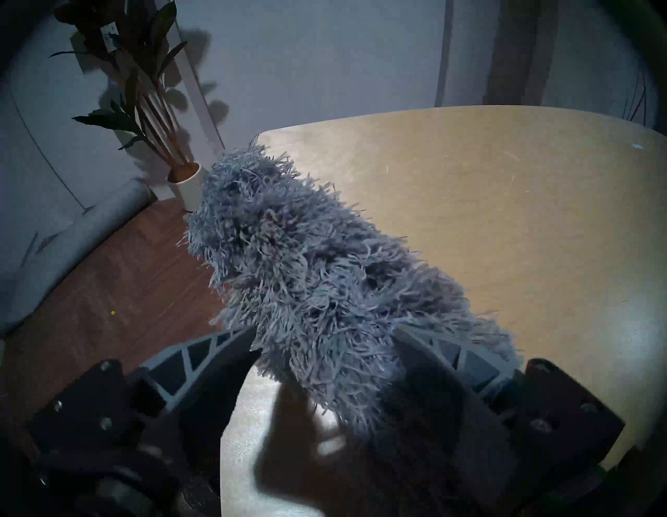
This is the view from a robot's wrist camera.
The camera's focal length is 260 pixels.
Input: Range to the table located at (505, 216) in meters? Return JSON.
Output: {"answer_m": 0.21}
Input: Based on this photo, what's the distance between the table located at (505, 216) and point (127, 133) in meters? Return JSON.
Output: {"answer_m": 1.71}
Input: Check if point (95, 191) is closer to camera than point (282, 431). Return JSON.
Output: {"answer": false}
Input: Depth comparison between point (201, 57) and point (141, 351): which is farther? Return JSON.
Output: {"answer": "point (201, 57)"}
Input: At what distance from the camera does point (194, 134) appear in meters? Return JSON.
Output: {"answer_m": 1.29}
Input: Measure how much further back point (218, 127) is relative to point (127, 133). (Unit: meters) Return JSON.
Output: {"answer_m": 0.27}
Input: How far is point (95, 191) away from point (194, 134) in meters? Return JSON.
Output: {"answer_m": 1.03}
